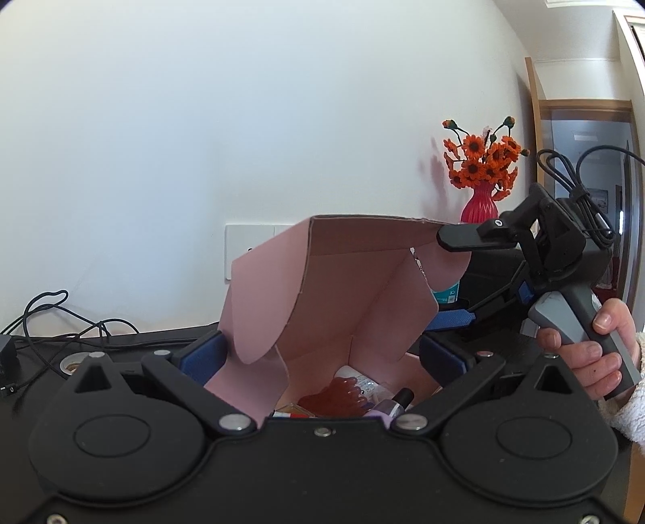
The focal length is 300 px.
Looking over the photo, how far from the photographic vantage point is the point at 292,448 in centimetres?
5.2

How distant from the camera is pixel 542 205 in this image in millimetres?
143

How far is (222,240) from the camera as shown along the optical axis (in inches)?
18.41

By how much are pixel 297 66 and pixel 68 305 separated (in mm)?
581

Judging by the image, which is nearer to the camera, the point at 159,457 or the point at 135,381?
the point at 159,457

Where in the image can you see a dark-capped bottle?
(397, 401)

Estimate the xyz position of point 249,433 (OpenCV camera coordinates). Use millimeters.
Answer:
(-16, 38, 58)

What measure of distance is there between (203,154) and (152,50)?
0.214 meters

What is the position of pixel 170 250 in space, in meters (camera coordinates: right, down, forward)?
(-0.232, -0.019, 0.418)

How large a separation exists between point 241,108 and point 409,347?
0.448 m

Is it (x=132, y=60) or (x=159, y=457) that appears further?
(x=132, y=60)

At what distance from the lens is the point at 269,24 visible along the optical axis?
1.462ft

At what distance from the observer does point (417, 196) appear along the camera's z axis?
75.3 centimetres

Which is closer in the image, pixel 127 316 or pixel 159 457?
pixel 159 457

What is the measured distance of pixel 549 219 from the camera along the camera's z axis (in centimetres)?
14.9

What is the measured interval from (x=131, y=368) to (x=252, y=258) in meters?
0.065

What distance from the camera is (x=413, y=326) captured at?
230 millimetres

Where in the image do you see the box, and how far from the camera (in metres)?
[379,363], 0.249 metres

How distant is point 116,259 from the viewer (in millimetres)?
367
